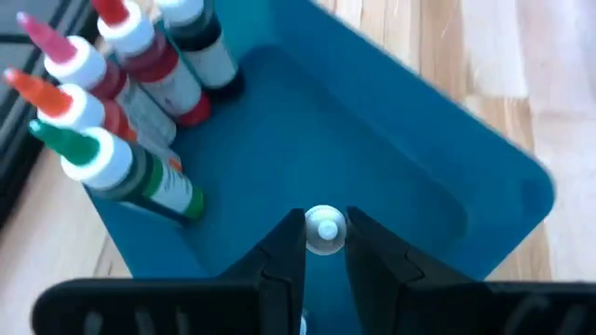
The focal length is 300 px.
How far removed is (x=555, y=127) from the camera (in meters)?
0.214

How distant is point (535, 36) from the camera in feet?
0.801

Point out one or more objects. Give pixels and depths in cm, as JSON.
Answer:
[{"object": "tiny white-capped food coloring bottle", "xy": [325, 229], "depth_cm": 10.2}, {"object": "standing bottles", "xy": [131, 93], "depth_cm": 19.7}]

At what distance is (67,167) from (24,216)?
164mm

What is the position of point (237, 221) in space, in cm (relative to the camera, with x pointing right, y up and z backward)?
(-4.6, -3.7, -21.9)

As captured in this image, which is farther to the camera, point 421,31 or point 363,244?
point 421,31

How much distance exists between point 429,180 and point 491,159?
0.174 ft

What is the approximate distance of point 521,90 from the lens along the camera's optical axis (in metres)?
0.229

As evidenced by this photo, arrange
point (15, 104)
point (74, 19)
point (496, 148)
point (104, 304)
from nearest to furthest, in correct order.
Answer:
point (104, 304), point (496, 148), point (15, 104), point (74, 19)

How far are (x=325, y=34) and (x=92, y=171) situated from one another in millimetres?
165

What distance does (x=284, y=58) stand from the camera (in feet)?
0.884

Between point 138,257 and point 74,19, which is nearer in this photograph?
point 138,257

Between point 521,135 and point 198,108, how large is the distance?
0.797ft

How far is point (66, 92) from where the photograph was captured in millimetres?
153

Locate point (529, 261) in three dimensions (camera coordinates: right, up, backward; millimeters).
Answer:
(142, -56, -185)

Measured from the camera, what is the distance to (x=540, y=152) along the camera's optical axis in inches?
8.24

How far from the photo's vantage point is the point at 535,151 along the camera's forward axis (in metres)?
0.210

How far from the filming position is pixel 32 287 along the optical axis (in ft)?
0.729
